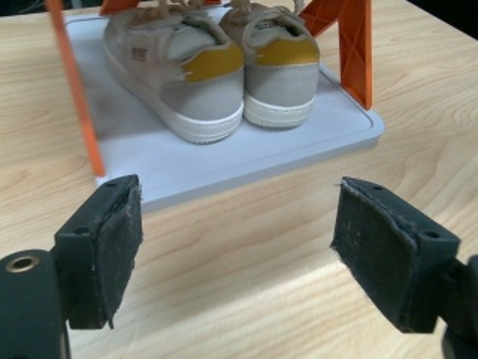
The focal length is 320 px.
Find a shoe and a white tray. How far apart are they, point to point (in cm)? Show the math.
Shoe: pixel (174, 56), depth ≈ 22.0 cm
White tray: pixel (184, 171), depth ≈ 22.9 cm
Offset across the image ≈ 7.8 cm
Depth offset = 22.9 − 22.0 = 0.9 cm
Distance = √(offset across the image² + depth offset²) = √(7.8² + 0.9²) = 7.9 cm
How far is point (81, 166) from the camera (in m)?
0.234
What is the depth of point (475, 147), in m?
0.288
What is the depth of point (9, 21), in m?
0.351
